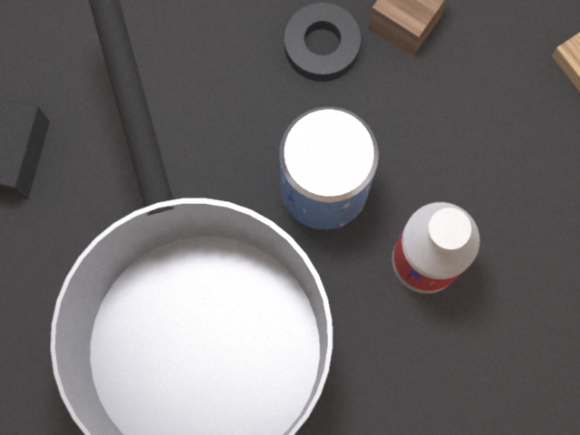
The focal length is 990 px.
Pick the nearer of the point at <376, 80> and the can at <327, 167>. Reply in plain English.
That's the can at <327, 167>.
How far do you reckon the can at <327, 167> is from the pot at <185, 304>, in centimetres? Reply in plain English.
That's roughly 17.9cm.
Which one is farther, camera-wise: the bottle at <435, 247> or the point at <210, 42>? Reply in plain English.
Looks like the point at <210, 42>.
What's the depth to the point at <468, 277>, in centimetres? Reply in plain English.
Estimated at 82.8cm.
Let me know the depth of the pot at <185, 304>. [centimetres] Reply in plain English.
Maybe 81.9cm.
